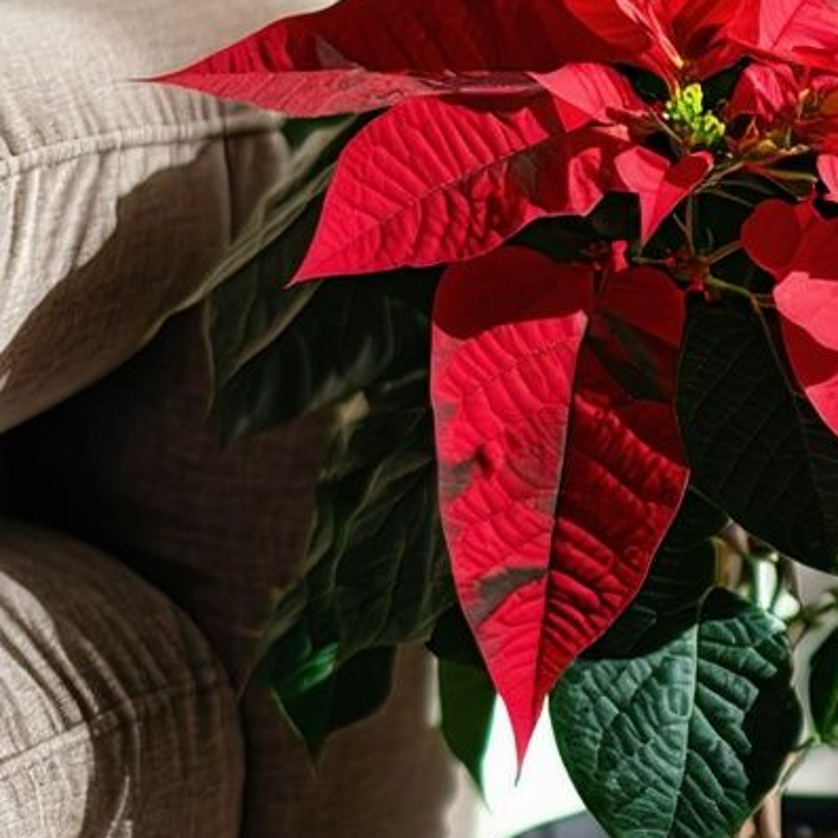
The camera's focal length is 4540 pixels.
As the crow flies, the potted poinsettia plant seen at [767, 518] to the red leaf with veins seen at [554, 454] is 8 centimeters.
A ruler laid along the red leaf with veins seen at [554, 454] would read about 16 centimeters.
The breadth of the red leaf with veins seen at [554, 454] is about 8 centimeters.
